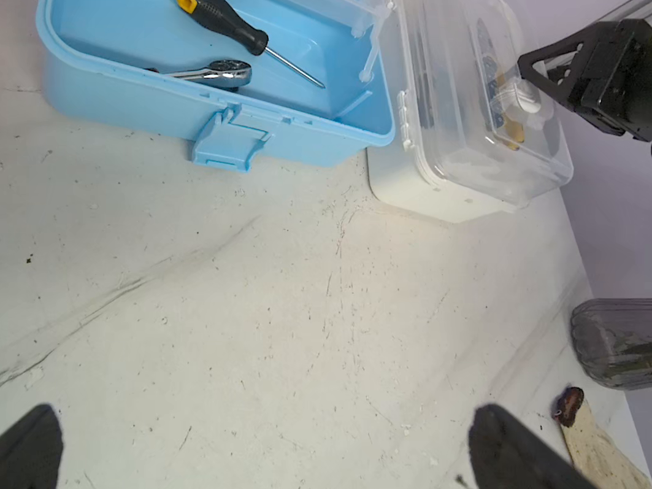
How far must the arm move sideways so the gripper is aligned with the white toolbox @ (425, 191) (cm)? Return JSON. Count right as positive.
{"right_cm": 14.7}
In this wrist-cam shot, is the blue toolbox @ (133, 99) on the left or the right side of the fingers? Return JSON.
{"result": "left"}
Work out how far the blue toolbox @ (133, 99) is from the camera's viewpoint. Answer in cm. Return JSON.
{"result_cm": 25.4}
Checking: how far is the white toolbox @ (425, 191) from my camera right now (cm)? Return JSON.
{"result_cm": 39.6}
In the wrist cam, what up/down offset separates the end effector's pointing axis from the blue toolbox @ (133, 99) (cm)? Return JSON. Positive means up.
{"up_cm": 2.3}
